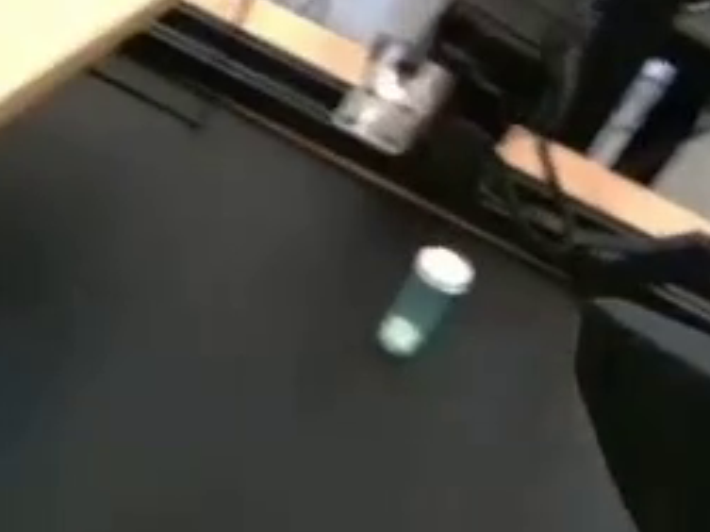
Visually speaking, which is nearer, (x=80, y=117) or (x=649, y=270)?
(x=80, y=117)

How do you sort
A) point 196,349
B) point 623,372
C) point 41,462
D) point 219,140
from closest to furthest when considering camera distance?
point 623,372
point 41,462
point 196,349
point 219,140

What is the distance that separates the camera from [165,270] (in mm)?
498

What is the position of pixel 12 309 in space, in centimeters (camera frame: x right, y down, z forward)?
(-16.8, 2.2, 43.2)

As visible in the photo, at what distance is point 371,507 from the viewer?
0.441 m

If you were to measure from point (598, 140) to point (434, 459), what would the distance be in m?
0.708

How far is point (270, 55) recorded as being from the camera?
0.686m

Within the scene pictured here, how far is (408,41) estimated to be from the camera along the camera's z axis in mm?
783

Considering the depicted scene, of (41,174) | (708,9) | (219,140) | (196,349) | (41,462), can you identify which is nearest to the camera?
(41,462)

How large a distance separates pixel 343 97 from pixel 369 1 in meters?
2.212

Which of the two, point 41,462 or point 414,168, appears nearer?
point 41,462

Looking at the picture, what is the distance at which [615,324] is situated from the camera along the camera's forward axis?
10.6 centimetres

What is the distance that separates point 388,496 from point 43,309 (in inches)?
7.44

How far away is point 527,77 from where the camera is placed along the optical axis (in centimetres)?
60.6

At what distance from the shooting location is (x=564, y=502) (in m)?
0.496

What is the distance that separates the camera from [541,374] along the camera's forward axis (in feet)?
1.854

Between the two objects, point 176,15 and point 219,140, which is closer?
point 219,140

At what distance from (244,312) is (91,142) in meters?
0.155

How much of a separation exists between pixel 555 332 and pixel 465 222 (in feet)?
0.326

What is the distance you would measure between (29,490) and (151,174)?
9.37 inches

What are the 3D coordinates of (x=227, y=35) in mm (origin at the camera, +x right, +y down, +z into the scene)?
(-97, -175, 680)

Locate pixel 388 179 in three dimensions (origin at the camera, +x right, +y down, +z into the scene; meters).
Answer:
(0.021, -0.061, 0.653)

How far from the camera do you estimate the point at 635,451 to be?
0.103m
